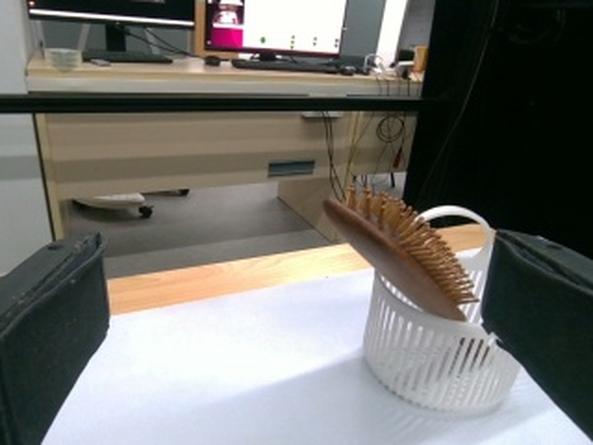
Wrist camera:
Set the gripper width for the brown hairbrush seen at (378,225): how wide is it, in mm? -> About 43 millimetres across.
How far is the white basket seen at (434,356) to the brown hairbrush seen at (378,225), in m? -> They're about 0.122 metres apart.
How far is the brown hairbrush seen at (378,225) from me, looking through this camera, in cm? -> The camera is 25.1 centimetres from the brown hairbrush seen at (378,225).
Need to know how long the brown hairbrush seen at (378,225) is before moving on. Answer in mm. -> I'd guess 104 millimetres.
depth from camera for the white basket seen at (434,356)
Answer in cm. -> About 29.7 centimetres.
